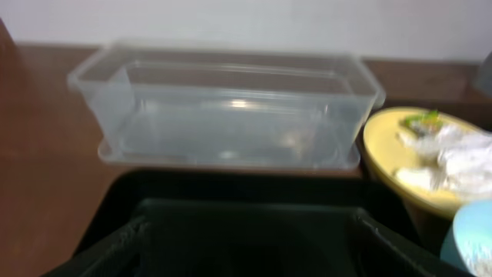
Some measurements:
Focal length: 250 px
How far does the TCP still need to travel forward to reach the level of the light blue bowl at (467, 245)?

About 8 centimeters

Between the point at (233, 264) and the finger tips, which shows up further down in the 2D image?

The point at (233, 264)

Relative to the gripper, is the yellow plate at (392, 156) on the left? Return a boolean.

False

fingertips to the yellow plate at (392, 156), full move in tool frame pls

19 centimeters to the right, 9 centimeters down, 21 centimeters forward

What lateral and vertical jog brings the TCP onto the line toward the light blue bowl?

18 centimeters to the right, 10 centimeters down

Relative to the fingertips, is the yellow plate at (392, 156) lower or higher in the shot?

Higher

